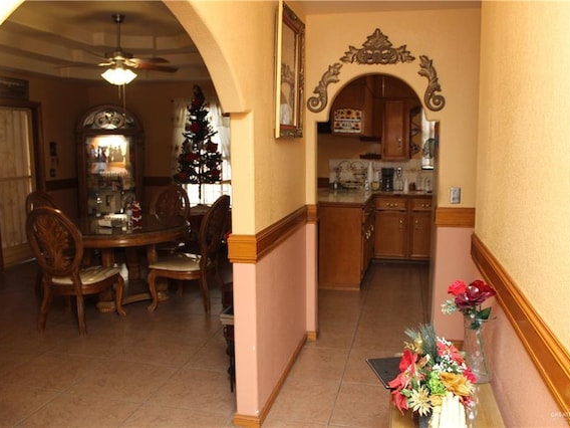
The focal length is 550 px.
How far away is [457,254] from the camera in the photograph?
3970 millimetres

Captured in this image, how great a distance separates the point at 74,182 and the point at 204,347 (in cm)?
457

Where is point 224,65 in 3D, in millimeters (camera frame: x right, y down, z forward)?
(-270, -660, 2444)

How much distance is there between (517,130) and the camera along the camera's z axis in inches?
71.2

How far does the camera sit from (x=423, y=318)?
474cm

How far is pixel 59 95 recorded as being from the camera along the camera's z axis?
736cm

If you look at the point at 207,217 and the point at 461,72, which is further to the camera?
the point at 207,217

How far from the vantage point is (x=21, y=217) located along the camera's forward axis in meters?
6.96

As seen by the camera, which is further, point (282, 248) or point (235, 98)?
point (282, 248)

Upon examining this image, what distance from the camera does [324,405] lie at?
10.4 feet

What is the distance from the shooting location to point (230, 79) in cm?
251

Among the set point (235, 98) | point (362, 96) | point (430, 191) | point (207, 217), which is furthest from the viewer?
point (430, 191)

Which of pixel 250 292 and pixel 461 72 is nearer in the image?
pixel 250 292

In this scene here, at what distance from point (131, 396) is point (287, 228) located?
4.54 feet

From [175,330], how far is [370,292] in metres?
2.07

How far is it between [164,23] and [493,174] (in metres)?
3.93

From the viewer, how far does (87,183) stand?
7.62 meters

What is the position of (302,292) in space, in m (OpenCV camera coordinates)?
(0.13, 0.59, 4.10)

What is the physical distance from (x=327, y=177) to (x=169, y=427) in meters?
4.81

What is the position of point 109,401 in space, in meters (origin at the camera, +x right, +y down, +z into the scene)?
(-1.03, 1.10, 3.24)

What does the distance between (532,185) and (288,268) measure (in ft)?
7.18

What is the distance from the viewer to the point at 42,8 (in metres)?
4.64

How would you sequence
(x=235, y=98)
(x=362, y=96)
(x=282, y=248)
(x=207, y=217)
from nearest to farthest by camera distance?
(x=235, y=98), (x=282, y=248), (x=207, y=217), (x=362, y=96)
